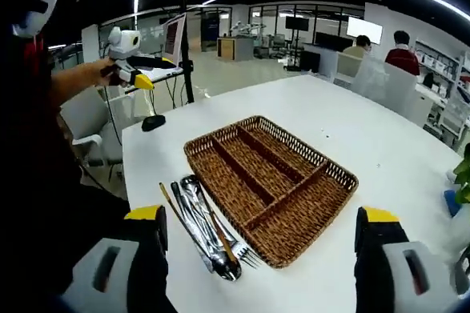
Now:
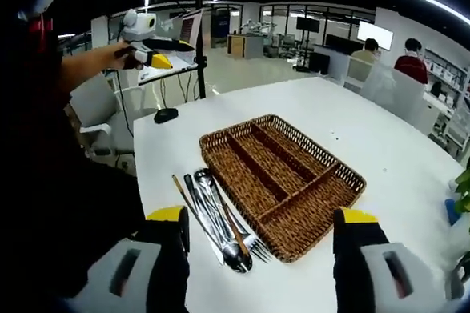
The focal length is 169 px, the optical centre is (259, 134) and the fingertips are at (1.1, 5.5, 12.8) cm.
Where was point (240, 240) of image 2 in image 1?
[227, 247]
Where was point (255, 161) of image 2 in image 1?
[240, 165]
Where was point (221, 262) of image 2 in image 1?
[210, 270]
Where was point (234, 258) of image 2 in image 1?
[222, 267]
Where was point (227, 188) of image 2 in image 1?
[213, 194]
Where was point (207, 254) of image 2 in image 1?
[196, 262]
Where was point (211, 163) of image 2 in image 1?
[196, 169]
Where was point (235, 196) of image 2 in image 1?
[220, 202]
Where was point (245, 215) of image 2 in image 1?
[231, 222]
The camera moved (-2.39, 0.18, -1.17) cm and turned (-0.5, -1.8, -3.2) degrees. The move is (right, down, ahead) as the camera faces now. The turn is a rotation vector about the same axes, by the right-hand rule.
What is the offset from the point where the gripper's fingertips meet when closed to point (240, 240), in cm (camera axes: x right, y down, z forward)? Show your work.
Match in image 1: (227, 247)
Lens distortion: too large to triangulate
Estimated depth: about 25.0 cm
Right of the camera: about -3.4 cm
Down from the camera: about 18.5 cm
Offset = (right, down, depth) - fingertips = (-3.4, 18.5, 25.0) - (1.1, 5.5, 12.8) = (-4.5, 13.0, 12.2) cm
Between the fingers? no
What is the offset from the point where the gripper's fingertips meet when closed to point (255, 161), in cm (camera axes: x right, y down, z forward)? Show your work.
Match in image 1: (240, 165)
Lens distortion: too large to triangulate
Estimated depth: about 36.9 cm
Right of the camera = (x - centre x) * depth / focal length = (255 - 259) * 36.9 / 169 = -0.9 cm
Down from the camera = (y - centre y) * depth / focal length = (161 - 134) * 36.9 / 169 = 5.9 cm
Offset = (right, down, depth) - fingertips = (-0.9, 5.9, 36.9) - (1.1, 5.5, 12.8) = (-2.0, 0.4, 24.1) cm
Between the fingers? no
